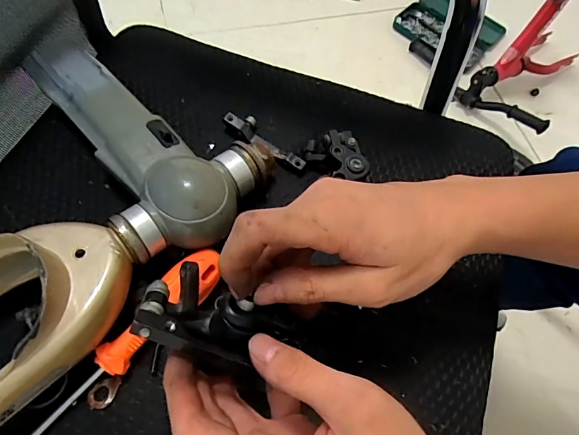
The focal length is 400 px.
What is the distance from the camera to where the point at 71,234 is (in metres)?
0.267

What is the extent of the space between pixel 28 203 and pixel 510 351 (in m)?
0.853

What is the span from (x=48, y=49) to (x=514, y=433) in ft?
3.055

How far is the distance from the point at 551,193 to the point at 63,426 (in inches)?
13.21

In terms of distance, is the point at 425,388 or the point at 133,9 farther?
the point at 133,9

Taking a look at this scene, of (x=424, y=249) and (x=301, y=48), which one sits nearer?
(x=424, y=249)

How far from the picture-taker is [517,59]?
95.2 centimetres

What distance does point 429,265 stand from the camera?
0.203 meters

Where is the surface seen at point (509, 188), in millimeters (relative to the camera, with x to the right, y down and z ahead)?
(129, -17, 232)

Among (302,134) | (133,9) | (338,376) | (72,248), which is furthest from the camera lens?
(133,9)

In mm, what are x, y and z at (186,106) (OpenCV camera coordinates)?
(-99, -106, 380)

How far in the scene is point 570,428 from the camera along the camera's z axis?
2.400ft

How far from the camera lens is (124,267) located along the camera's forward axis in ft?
0.880

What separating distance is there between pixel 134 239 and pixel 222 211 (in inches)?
2.47

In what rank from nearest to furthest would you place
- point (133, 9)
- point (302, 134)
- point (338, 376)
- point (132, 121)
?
point (338, 376)
point (132, 121)
point (302, 134)
point (133, 9)

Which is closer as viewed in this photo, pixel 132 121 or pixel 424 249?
pixel 424 249

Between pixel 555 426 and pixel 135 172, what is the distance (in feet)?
2.825

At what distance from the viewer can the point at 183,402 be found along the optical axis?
0.582 ft

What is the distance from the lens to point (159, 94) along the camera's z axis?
0.383 metres

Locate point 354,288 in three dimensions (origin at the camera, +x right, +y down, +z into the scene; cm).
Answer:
(3.2, 3.5, 19.5)

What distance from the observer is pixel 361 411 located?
0.525 feet

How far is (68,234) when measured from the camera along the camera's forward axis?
267 mm

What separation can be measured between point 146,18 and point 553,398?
1.273 m
